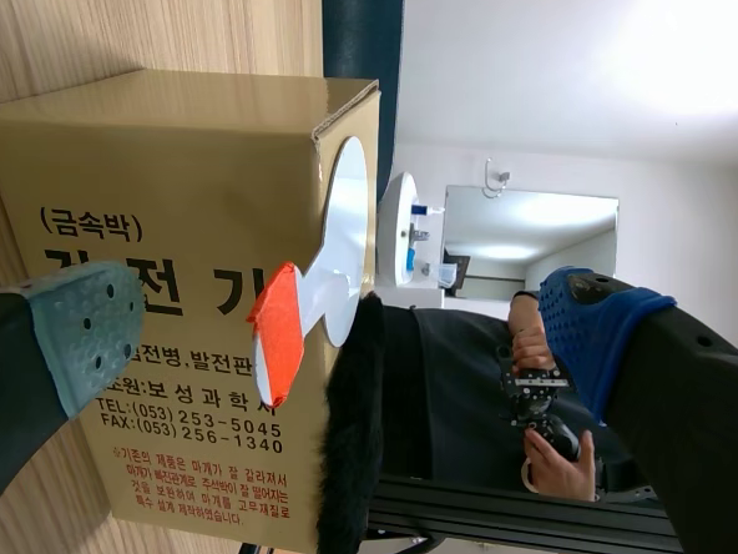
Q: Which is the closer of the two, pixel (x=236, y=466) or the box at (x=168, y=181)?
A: The box at (x=168, y=181).
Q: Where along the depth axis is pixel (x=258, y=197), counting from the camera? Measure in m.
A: Around 0.132 m.
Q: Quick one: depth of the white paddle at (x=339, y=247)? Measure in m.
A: Around 0.149 m.
